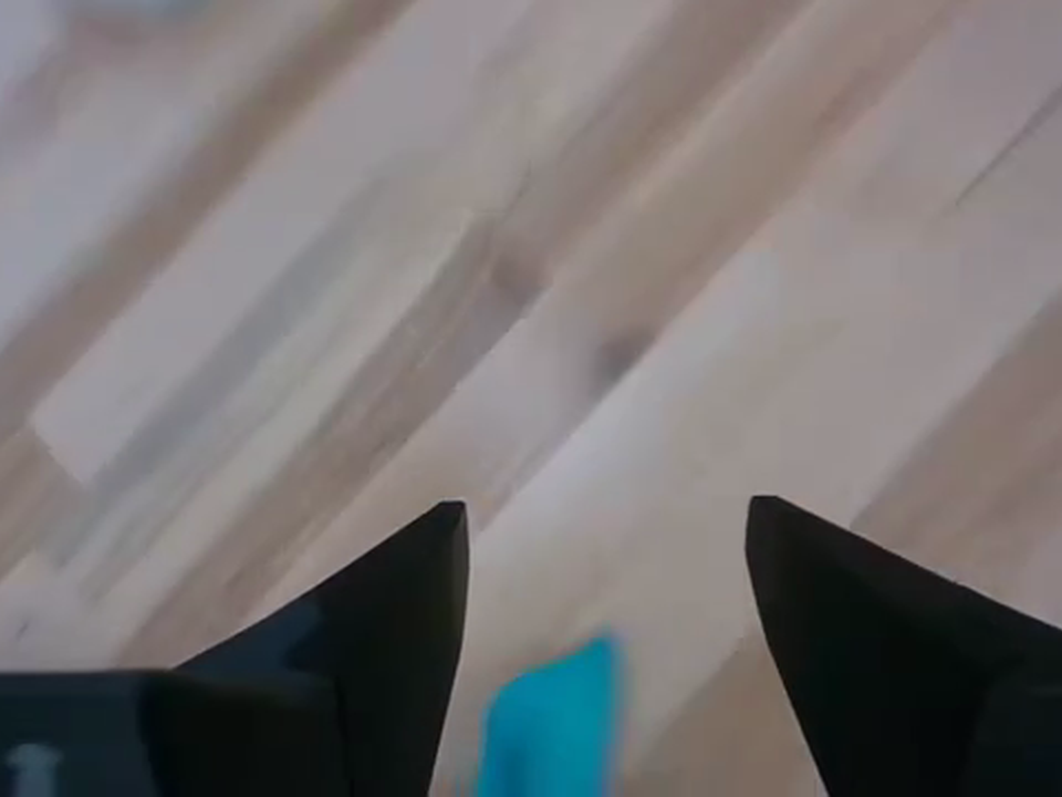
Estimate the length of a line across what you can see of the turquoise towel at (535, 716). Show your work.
Physical size: about 4.3 cm
Endpoints: (487, 716), (616, 716)
Size in pixels = 616 - 487 = 129 px
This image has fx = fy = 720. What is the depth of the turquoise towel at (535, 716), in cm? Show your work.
Depth = focal length * physical size / size in pixels = 720 * 4.3 / 129 = 24.0 cm
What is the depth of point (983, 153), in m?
0.236
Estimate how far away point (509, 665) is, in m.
0.240
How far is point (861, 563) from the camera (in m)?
0.081
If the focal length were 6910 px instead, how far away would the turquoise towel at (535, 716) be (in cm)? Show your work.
Depth = focal length * physical size / size in pixels = 6910 * 4.3 / 129 = 230.3 cm
